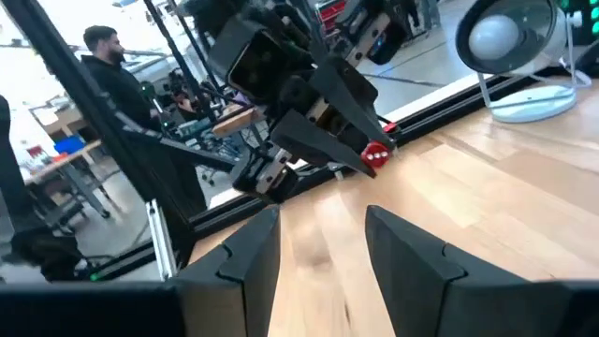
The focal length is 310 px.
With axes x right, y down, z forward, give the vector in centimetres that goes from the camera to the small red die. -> (4.6, -0.7, 18.0)
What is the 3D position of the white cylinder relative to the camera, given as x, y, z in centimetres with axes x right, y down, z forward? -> (27.5, -16.8, 39.1)
